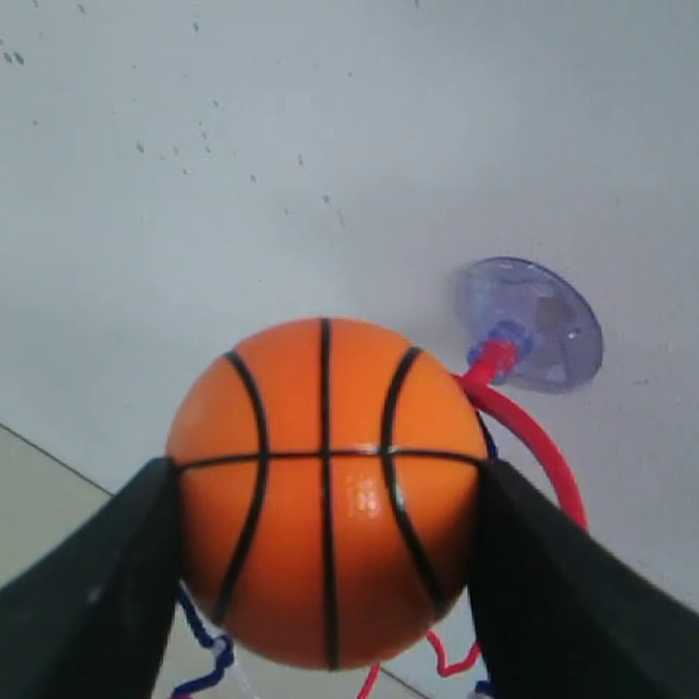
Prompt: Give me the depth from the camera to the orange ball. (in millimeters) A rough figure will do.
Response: 102 millimeters

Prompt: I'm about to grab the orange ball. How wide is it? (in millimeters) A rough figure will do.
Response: 45 millimeters

